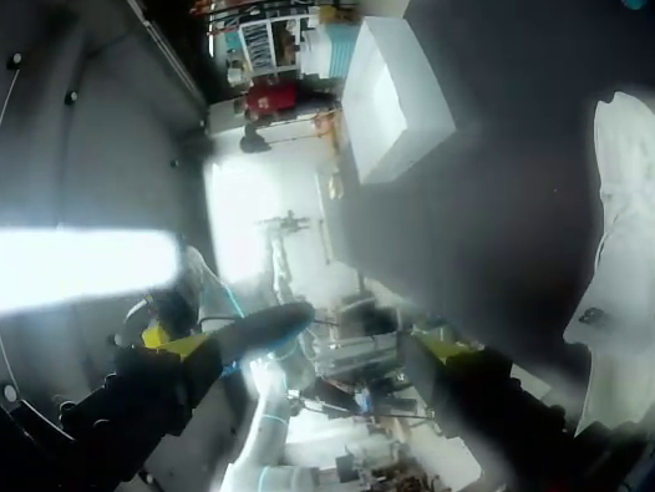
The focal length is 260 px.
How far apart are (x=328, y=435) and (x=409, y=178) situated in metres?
5.407

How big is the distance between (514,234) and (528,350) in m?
0.177

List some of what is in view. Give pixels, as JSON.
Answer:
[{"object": "shoe", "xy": [641, 226]}]

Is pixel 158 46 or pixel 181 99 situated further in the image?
pixel 181 99

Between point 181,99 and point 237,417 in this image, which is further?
point 237,417

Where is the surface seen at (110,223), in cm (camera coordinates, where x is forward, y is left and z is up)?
(229.0, 252.5, 25.4)

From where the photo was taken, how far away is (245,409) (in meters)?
4.195

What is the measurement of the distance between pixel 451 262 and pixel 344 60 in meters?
2.439

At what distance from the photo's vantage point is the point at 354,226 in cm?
147.5

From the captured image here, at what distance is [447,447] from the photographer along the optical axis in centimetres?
189.6

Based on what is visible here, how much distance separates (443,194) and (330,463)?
6.131m

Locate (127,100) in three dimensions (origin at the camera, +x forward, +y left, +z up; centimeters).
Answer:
(236.4, 267.1, 196.5)

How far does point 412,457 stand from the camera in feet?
9.745

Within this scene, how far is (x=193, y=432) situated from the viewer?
2.597 meters

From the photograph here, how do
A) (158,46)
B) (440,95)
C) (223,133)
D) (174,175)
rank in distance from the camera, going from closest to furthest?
(440,95) < (158,46) < (174,175) < (223,133)

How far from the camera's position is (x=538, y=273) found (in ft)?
0.880

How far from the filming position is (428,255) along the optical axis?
0.615m

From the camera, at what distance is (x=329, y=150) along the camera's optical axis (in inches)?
182.39
